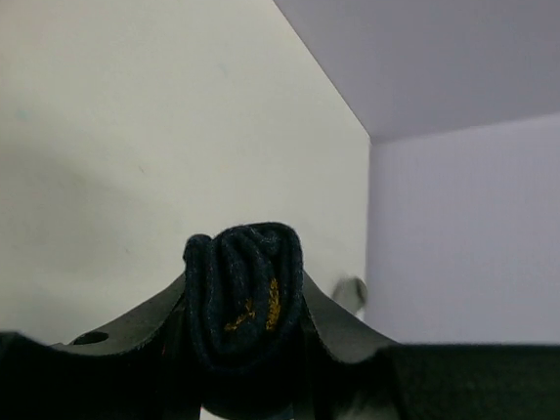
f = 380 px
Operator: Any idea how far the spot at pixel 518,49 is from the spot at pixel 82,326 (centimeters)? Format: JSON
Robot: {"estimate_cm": 71.0}
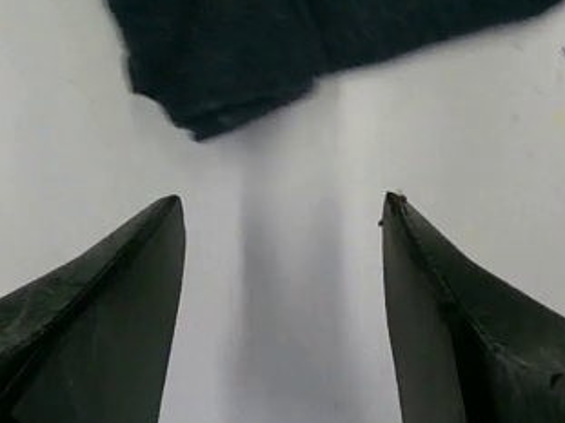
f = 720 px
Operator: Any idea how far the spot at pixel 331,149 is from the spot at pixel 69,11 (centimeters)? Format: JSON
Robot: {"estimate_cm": 7.9}
